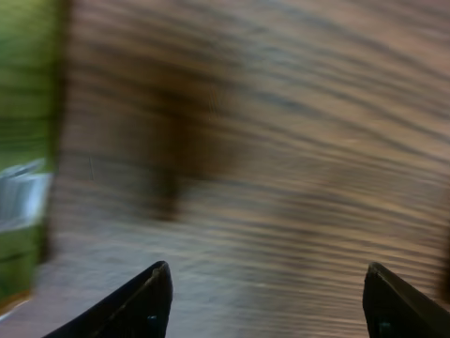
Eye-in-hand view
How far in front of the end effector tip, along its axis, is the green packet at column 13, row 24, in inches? 0.3 in
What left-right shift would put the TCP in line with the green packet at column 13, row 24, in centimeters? 6.0 cm left
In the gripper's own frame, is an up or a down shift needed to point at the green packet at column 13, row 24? up
